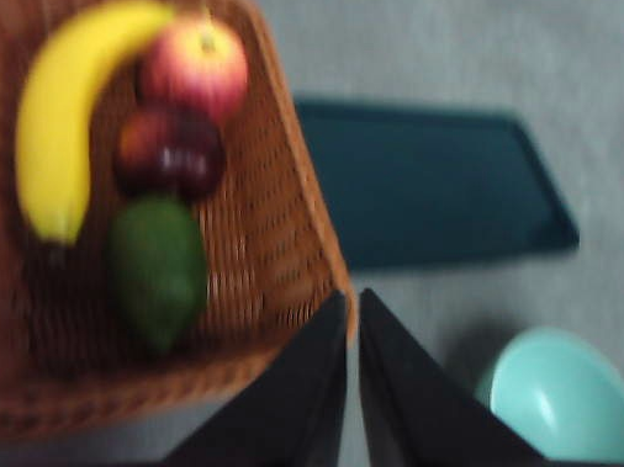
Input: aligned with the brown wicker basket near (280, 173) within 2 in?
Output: no
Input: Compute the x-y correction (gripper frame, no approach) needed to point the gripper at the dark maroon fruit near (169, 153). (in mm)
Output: The in-plane displacement from the gripper axis to the dark maroon fruit near (169, 153) amounts to 107 mm left and 33 mm down.
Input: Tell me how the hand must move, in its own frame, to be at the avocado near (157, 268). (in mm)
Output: Using the gripper's own axes, the move from the fingertips to the avocado near (157, 268) is 101 mm left, 76 mm down and 147 mm forward.
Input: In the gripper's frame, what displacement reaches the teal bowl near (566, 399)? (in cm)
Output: Measured from the fingertips in the end effector's frame, the teal bowl near (566, 399) lies 15.1 cm right, 22.2 cm down and 21.5 cm forward.
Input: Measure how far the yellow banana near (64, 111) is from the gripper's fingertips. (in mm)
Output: The gap is 267 mm.
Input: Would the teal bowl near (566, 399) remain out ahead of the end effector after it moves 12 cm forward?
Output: yes
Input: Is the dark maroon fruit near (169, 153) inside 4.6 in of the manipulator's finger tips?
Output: no
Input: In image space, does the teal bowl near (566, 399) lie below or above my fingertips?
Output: In the image, the teal bowl near (566, 399) is below the fingertips.
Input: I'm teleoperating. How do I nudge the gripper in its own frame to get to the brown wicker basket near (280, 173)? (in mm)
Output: Move the gripper 49 mm left, 59 mm down and 240 mm forward.
